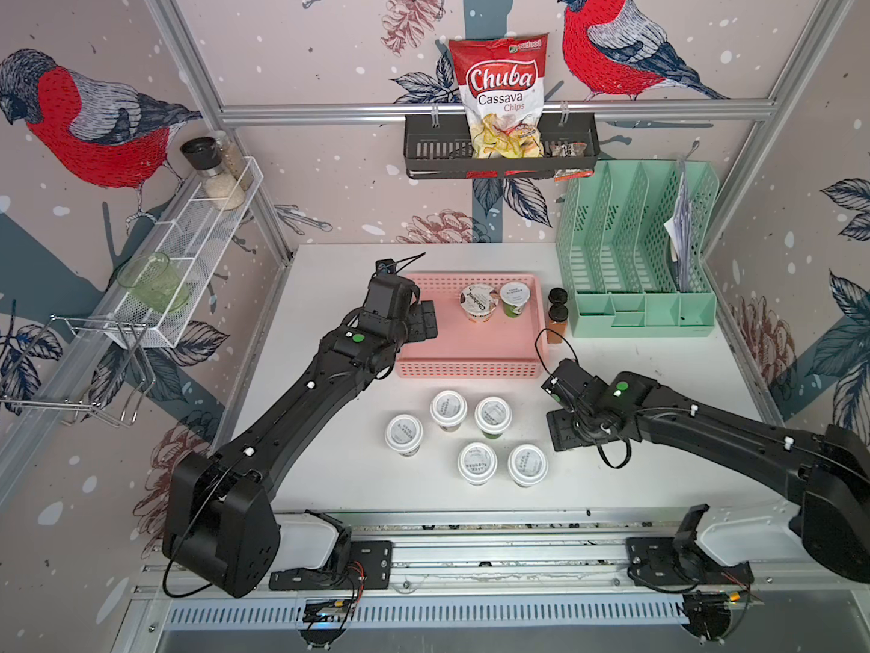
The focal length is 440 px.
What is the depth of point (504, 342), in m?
1.042
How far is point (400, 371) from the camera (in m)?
0.956
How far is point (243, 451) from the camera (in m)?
0.439
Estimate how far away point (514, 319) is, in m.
1.078
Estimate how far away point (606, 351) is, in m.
1.030
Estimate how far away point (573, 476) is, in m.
0.858
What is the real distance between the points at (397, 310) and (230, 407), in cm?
61.5
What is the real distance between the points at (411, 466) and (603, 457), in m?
0.380
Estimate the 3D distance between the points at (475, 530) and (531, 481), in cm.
15.1
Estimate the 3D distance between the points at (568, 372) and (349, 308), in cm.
64.9
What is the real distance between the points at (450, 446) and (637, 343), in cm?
49.6
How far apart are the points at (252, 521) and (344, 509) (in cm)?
45.9
